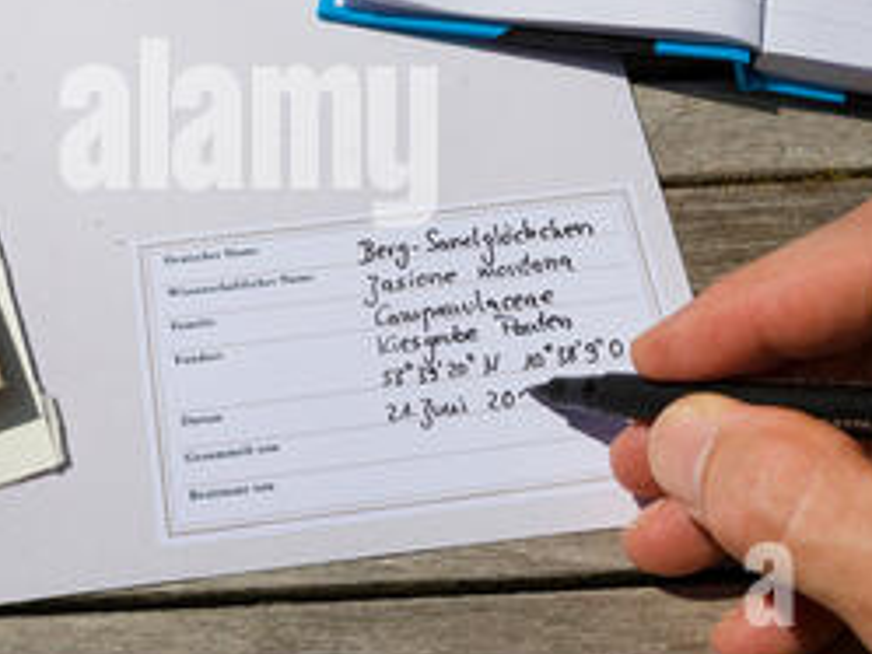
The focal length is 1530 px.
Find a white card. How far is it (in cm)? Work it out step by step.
Position in the image: (383, 358)
Edge pixels: (152, 414), (653, 295)
Apparent span = √((653 − 152)² + (414 − 295)²) = 515 px
True span ≈ 10.8 cm
Depth = focal length × true span / apparent span = 1530 × 10.8 / 515 = 32.1 cm
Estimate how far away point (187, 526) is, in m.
0.306
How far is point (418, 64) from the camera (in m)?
0.352
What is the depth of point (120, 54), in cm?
35.3
